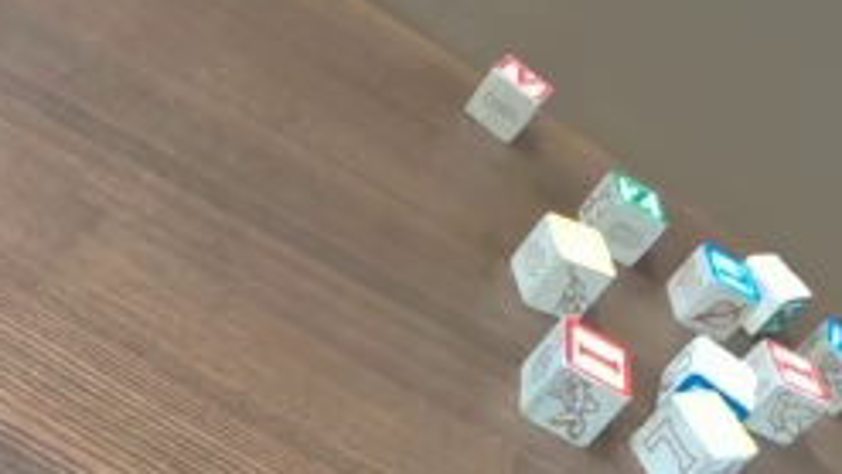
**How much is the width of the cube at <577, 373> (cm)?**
About 3.7 cm.

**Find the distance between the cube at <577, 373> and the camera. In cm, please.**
I'd say 40.2 cm.

